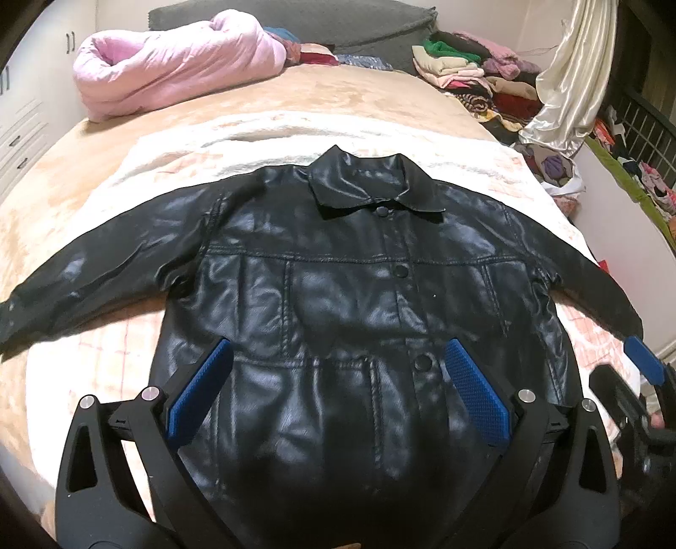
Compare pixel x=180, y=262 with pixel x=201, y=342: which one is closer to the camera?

pixel x=201, y=342

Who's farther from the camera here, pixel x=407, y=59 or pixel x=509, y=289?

pixel x=407, y=59

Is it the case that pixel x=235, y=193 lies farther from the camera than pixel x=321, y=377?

yep

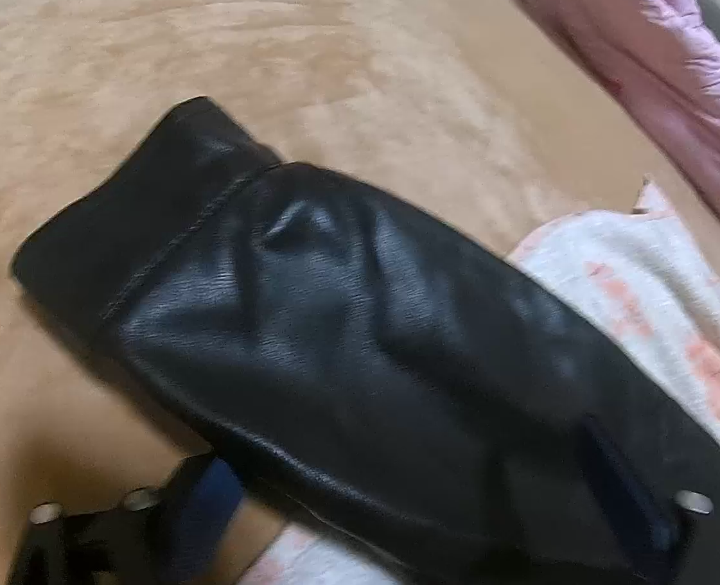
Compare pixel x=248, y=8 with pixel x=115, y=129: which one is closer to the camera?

pixel x=115, y=129

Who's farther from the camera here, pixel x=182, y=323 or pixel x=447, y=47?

pixel x=447, y=47

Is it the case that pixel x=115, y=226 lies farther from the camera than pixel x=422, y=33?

nope

